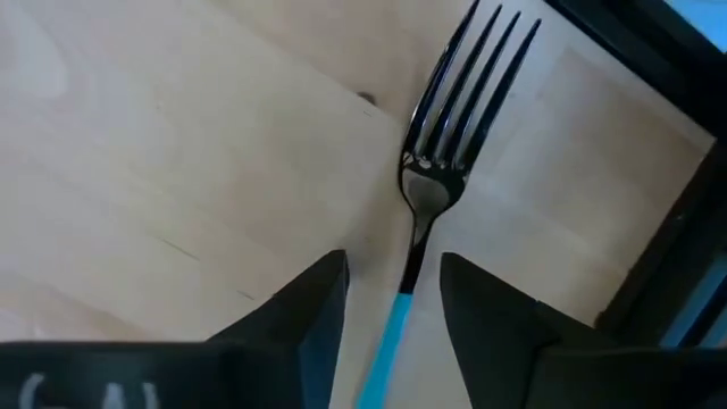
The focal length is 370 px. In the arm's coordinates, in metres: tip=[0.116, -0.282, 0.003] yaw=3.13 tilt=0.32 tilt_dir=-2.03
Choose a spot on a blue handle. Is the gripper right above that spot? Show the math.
Blue handle: at (387, 344)
Spot straight below the gripper: (393, 263)
Error right in the picture ≈ -0.002 m
Error up in the picture ≈ -0.028 m
Picture right, in the arm's axes = (cos(yaw), sin(yaw)) = (cos(3.13), sin(3.13)) = (-1.000, 0.012)
Picture up, in the arm's axes = (-sin(yaw), cos(yaw)) = (-0.012, -1.000)
Move = error right * picture right + error up * picture up = -0.002 * (-1.000, 0.012) + (-0.028) * (-0.012, -1.000) = (0.002, 0.028) m
Target = tip + move = (0.116, -0.282) + (0.002, 0.028) = (0.118, -0.254) m
Length of the move = sqrt(0.002^2 + 0.028^2) = 0.028 m
Lined up (within 0.02 m)? 0.028 >= 0.02, so no
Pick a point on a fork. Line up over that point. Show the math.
Fork: at (437, 149)
Spot straight below the gripper: (393, 263)
Error right in the picture ≈ 0.014 m
Error up in the picture ≈ 0.037 m
Picture right, in the arm's axes = (cos(yaw), sin(yaw)) = (cos(3.13), sin(3.13)) = (-1.000, 0.012)
Picture up, in the arm's axes = (-sin(yaw), cos(yaw)) = (-0.012, -1.000)
Move = error right * picture right + error up * picture up = 0.014 * (-1.000, 0.012) + 0.037 * (-0.012, -1.000) = (-0.014, -0.037) m
Target = tip + move = (0.116, -0.282) + (-0.014, -0.037) = (0.102, -0.319) m
Length of the move = sqrt((-0.014)^2 + (-0.037)^2) = 0.040 m
Lined up before moving (within 0.02 m)? 0.040 >= 0.02, so no
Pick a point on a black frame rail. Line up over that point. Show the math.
Black frame rail: at (670, 228)
Spot straight below the gripper: (393, 263)
Error right in the picture ≈ 0.096 m
Error up in the picture ≈ 0.010 m
Picture right, in the arm's axes = (cos(yaw), sin(yaw)) = (cos(3.13), sin(3.13)) = (-1.000, 0.012)
Picture up, in the arm's axes = (-sin(yaw), cos(yaw)) = (-0.012, -1.000)
Move = error right * picture right + error up * picture up = 0.096 * (-1.000, 0.012) + 0.010 * (-0.012, -1.000) = (-0.096, -0.009) m
Target = tip + move = (0.116, -0.282) + (-0.096, -0.009) = (0.020, -0.291) m
Length of the move = sqrt((-0.096)^2 + (-0.009)^2) = 0.096 m
Lined up before moving (within 0.02 m)? 0.096 >= 0.02, so no
